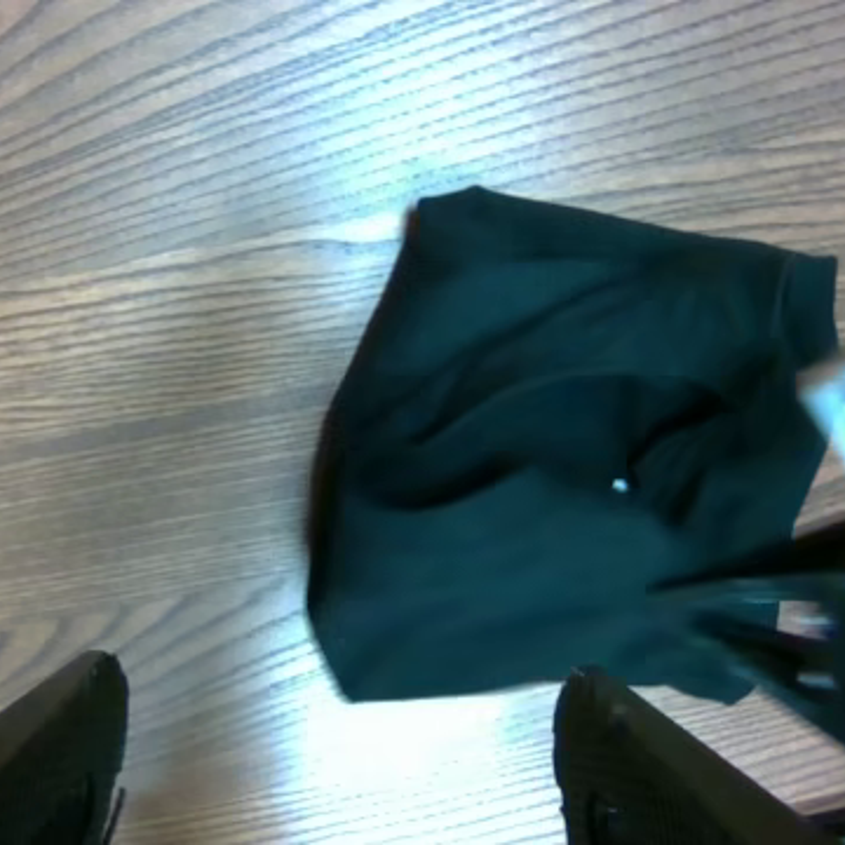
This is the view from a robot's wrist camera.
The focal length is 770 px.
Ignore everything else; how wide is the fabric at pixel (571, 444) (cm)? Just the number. 23.8
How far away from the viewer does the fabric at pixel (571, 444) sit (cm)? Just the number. 37.1
